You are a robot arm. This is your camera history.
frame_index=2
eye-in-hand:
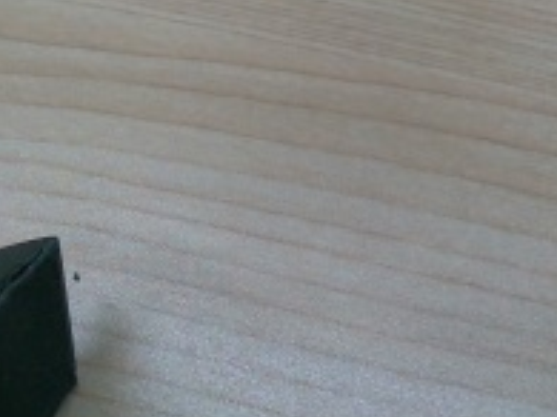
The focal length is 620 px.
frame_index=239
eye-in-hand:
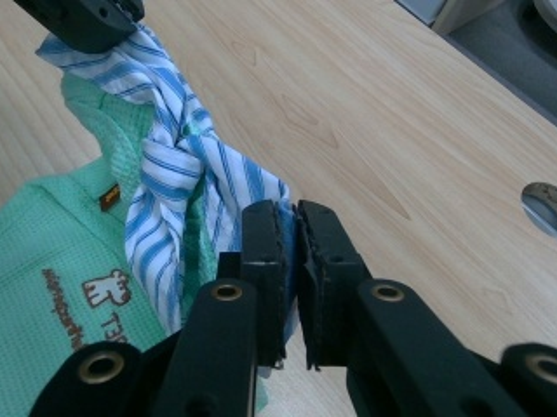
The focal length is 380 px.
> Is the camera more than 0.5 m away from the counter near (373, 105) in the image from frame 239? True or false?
false
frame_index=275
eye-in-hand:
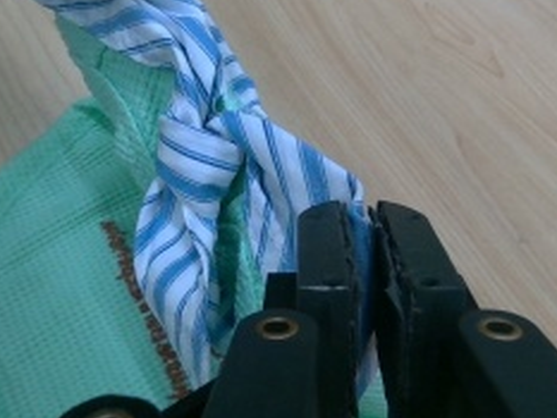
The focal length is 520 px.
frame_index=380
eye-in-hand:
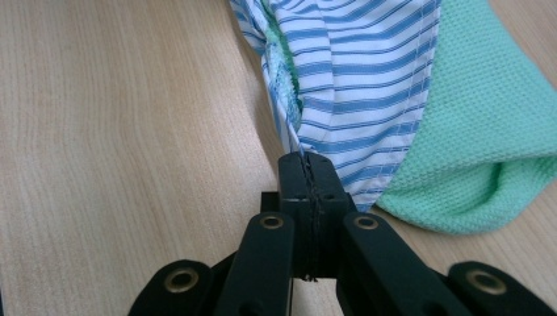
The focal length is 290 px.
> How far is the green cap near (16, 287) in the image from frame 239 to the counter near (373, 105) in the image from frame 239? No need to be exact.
It comes to 0.28 m.
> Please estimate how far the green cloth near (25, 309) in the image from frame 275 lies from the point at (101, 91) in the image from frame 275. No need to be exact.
0.08 m
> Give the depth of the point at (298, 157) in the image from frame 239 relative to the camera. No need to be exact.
Its depth is about 0.27 m.
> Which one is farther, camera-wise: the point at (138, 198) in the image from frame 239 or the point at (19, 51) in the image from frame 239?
The point at (19, 51) in the image from frame 239 is farther.
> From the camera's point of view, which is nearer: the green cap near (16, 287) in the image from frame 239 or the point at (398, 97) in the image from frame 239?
The green cap near (16, 287) in the image from frame 239, I think.
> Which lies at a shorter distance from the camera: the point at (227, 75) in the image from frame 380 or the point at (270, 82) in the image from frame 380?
The point at (270, 82) in the image from frame 380.
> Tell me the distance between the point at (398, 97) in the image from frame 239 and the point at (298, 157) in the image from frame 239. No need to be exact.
Estimated: 0.11 m.
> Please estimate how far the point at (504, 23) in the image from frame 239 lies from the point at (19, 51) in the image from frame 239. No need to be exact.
Straight line: 1.64 m.
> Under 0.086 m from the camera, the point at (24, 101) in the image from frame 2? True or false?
false
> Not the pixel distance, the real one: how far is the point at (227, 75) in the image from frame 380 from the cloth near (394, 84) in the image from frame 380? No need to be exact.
0.08 m or so.
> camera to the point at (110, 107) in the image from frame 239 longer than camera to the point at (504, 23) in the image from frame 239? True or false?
false
